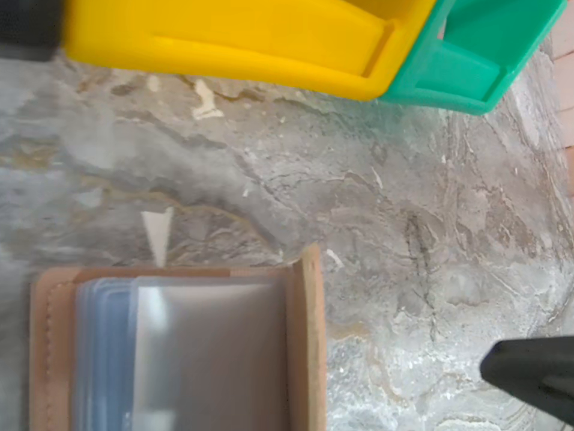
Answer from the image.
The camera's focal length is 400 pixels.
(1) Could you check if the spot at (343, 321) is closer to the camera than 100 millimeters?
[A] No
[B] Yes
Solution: [A]
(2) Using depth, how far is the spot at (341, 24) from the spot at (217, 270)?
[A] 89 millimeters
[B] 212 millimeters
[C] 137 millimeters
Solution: [A]
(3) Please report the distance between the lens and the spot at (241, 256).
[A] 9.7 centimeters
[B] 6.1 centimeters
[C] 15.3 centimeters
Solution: [C]
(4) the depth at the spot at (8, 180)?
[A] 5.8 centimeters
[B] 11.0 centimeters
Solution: [B]
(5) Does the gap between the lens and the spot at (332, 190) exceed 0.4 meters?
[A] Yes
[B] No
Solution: [B]
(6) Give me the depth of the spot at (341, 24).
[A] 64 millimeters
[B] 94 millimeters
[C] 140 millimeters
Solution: [C]
